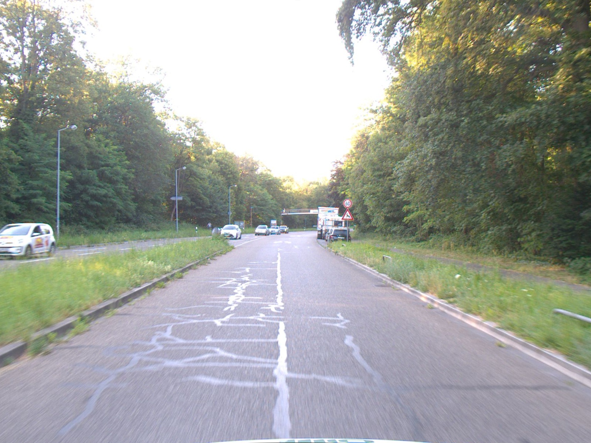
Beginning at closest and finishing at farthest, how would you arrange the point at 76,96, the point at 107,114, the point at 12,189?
the point at 12,189, the point at 76,96, the point at 107,114

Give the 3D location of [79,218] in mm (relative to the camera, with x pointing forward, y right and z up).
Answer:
(54562, -19751, 232)

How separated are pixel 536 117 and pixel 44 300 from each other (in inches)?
552

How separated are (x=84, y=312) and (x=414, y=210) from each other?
127ft

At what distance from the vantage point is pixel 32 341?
23.4 feet

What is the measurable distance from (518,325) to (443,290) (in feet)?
12.4

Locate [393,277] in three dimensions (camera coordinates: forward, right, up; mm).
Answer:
(16319, 2679, -1447)

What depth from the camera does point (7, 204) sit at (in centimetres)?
4159

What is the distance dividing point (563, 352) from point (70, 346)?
19.5 ft

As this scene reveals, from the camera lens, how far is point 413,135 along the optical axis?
820 inches

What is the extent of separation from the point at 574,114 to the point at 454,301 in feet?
25.6

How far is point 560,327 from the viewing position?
7.10 m

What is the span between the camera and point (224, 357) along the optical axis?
7092mm

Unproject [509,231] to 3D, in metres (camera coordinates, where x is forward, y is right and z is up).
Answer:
(25.18, 9.05, -0.40)

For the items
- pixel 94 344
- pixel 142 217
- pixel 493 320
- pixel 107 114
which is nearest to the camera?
pixel 94 344

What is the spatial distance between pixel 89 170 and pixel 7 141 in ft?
42.3

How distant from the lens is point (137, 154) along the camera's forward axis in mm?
66077

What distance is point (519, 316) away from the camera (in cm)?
879

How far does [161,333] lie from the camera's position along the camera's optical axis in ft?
28.1

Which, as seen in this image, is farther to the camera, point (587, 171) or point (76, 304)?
point (587, 171)

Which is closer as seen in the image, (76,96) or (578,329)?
(578,329)

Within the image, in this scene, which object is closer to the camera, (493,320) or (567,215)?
(493,320)

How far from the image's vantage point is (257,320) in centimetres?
972
